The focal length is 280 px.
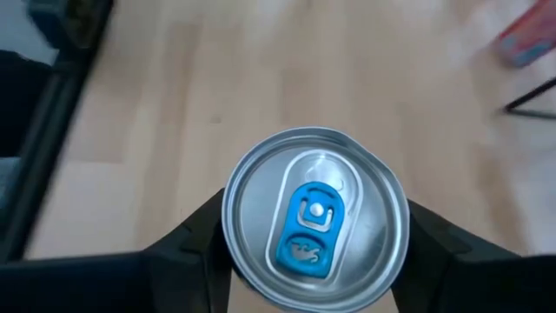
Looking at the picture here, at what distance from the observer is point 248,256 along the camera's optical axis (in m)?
0.077

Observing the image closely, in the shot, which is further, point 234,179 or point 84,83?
point 84,83

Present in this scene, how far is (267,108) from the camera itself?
0.307 m

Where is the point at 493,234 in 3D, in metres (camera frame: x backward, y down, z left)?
(-0.292, 0.081, -0.226)

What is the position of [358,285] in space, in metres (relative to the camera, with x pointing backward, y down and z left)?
(-0.076, 0.035, -0.022)

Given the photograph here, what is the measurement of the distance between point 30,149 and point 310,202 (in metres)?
0.268

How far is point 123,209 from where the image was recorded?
0.234m

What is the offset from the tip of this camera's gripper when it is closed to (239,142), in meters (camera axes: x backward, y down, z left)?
(-0.173, -0.033, 0.048)

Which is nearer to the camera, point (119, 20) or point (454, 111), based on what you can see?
point (119, 20)

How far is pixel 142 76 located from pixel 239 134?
121mm

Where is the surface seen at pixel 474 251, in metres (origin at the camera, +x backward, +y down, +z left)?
(-0.061, 0.021, -0.043)

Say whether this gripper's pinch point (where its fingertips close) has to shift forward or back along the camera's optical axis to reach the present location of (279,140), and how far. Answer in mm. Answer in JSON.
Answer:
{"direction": "back", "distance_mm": 18}

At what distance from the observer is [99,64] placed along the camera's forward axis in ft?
0.956

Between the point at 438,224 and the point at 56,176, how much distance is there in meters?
0.279

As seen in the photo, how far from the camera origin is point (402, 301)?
8.3cm

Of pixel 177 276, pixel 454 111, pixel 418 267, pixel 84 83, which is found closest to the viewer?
pixel 177 276

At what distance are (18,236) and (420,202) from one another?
1.151 feet

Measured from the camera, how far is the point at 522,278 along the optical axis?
46 millimetres

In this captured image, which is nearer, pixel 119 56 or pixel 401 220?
pixel 401 220

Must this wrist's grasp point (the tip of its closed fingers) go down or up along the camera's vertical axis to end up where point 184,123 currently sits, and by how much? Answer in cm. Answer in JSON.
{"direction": "up", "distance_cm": 5.1}

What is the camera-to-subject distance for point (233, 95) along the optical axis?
0.306m

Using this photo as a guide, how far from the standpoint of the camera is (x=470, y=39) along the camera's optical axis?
438mm

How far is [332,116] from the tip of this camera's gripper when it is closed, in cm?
22.6

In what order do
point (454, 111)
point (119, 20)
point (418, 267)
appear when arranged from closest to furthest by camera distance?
point (418, 267) < point (119, 20) < point (454, 111)

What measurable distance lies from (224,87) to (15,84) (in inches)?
7.69

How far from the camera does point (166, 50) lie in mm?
315

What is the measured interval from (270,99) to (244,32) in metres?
0.104
